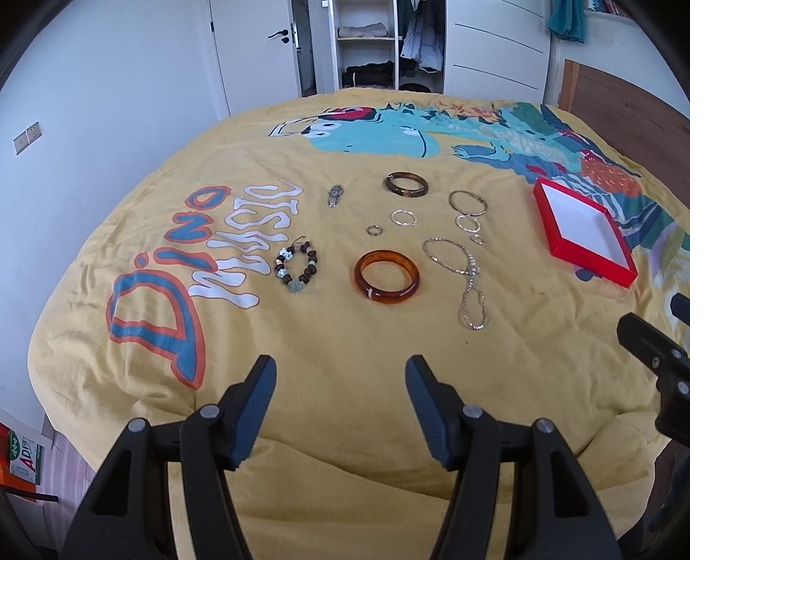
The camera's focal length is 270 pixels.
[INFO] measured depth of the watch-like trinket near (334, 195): 16.6 inches
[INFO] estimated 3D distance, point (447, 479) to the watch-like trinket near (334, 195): 16.4 inches
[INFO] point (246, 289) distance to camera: 11.3 inches
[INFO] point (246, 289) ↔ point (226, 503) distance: 10.4 inches
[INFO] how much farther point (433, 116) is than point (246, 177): 9.9 inches
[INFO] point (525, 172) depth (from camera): 18.4 inches
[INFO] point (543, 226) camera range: 13.9 inches
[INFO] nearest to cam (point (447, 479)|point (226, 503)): point (226, 503)
